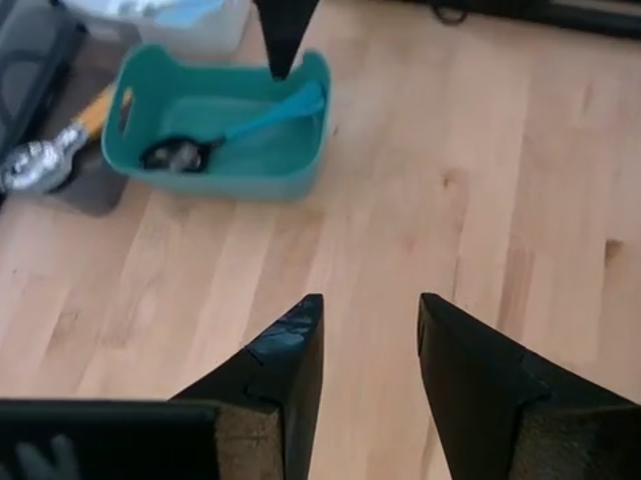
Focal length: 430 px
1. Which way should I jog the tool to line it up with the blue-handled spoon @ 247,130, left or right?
Looks like left.
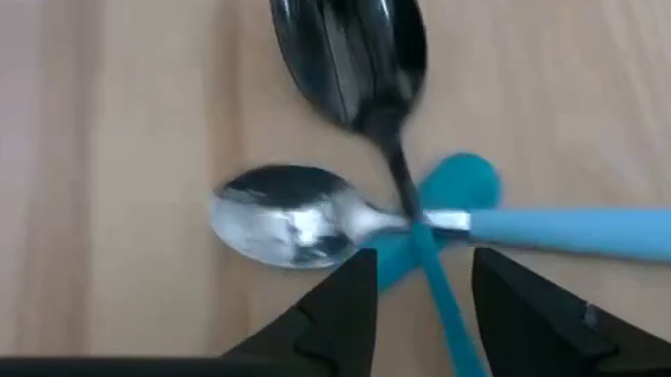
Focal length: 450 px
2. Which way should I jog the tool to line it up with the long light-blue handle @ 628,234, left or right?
Looks like right.
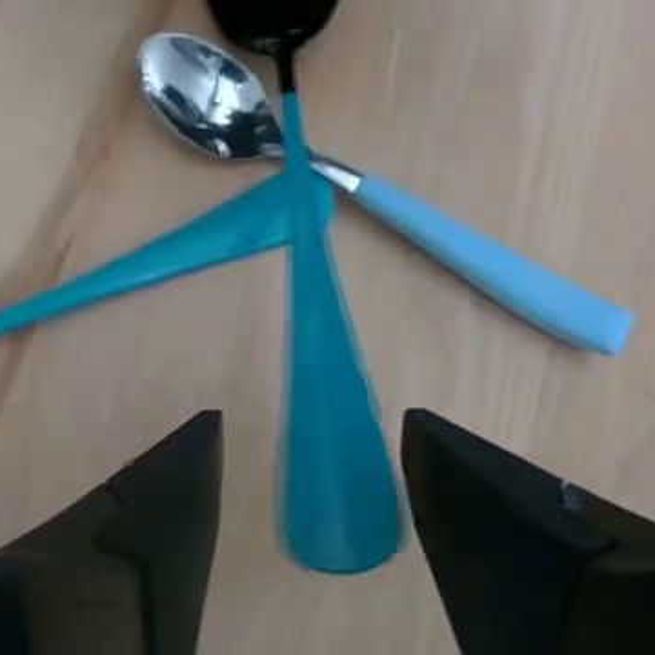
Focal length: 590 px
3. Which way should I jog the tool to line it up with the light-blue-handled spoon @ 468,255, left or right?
Looks like right.
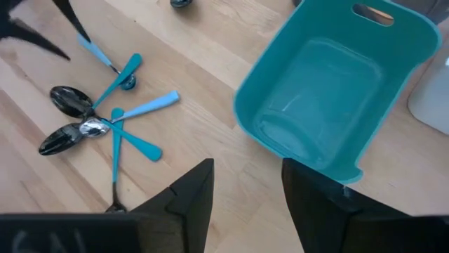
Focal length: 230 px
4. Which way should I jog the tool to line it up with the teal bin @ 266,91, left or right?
Looks like right.
